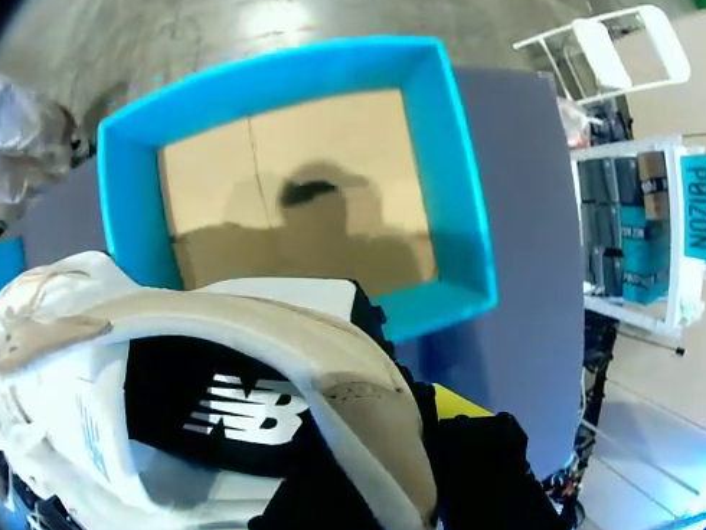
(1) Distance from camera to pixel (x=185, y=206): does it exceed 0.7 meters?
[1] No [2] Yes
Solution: [1] No
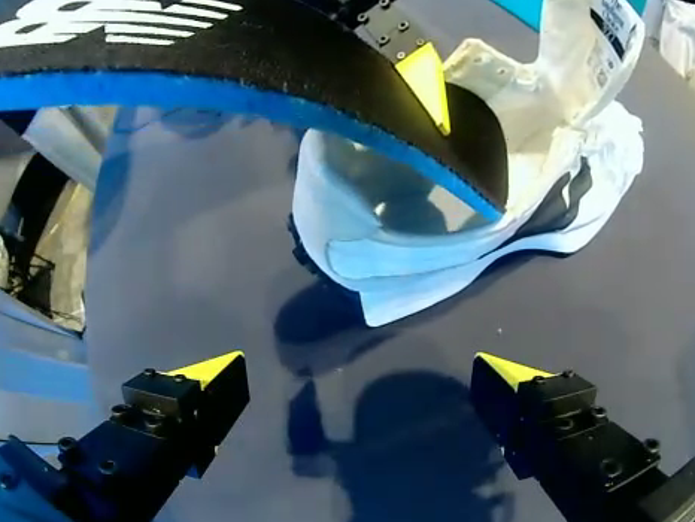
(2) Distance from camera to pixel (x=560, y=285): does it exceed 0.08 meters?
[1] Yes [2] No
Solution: [1] Yes
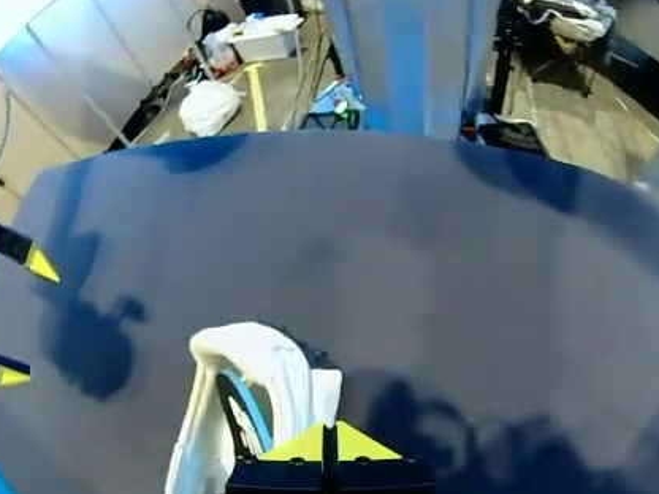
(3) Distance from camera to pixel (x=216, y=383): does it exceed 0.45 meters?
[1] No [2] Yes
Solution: [1] No
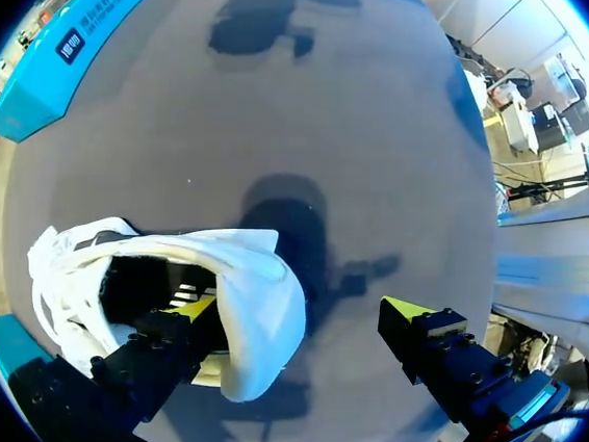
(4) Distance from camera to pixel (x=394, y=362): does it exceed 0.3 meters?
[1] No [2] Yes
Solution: [1] No
